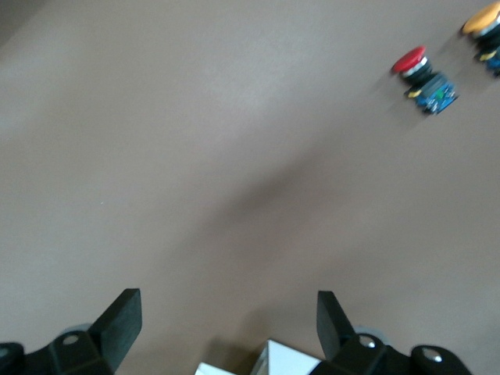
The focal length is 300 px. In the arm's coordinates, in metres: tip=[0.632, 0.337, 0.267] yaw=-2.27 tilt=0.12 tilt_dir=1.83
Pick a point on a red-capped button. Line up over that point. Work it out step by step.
Red-capped button: pixel (414, 56)
Where the gripper would land: (255, 190)
Gap right in the picture ≈ 0.191 m
Gap up in the picture ≈ 0.169 m
Picture right, in the arm's axes = (cos(yaw), sin(yaw)) = (cos(-2.27), sin(-2.27)) = (-0.644, -0.765)
Picture up, in the arm's axes = (-sin(yaw), cos(yaw)) = (0.765, -0.644)
Move = gap right × picture right + gap up × picture up = 0.191 × (-0.644, -0.765) + 0.169 × (0.765, -0.644) = (0.006, -0.255) m
Goal = tip + move = (0.632, 0.337) + (0.006, -0.255) = (0.638, 0.082) m
Distance to move = √(0.006² + (-0.255)²) = 0.255 m
Lined up before moving (within 0.02 m)? 0.255 ≥ 0.02, so no
